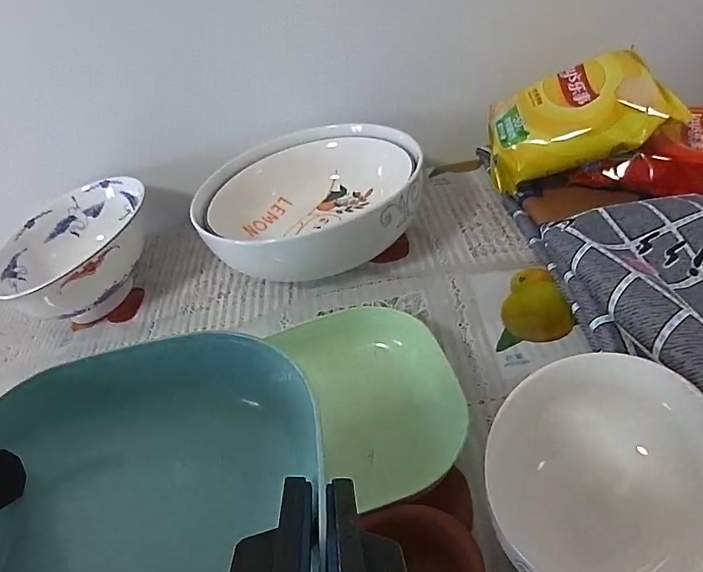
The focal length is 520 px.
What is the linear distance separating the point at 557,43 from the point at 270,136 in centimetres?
31.7

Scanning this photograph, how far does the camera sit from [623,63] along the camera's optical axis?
37.3 cm

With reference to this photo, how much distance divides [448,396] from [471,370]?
0.033 m

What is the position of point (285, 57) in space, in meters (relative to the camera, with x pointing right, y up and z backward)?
(-0.060, 0.224, -0.464)

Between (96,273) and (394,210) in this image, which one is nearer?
(394,210)

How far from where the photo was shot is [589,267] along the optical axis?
11.62 inches

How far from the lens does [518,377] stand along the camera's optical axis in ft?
0.990

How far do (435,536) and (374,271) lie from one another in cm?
23.2

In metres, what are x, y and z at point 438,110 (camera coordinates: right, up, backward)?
(0.090, 0.183, -0.509)

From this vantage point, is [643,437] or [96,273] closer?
[643,437]

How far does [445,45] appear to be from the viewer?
18.45 inches

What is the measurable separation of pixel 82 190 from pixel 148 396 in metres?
0.428

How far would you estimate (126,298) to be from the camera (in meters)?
0.464

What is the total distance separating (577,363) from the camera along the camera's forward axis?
23.2cm

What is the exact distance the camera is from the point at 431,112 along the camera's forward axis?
20.05 inches

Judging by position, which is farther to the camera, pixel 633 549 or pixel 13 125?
pixel 13 125

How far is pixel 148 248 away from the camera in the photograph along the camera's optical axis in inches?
20.58

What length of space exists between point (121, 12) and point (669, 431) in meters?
0.539

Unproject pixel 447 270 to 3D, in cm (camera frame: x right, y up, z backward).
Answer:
(7.4, 1.3, -39.4)

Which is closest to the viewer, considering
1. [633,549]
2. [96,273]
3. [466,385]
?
[633,549]

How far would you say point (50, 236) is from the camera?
48.5 cm

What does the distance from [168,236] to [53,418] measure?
403mm

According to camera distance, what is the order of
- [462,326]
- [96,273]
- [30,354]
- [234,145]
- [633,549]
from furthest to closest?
[234,145], [30,354], [96,273], [462,326], [633,549]
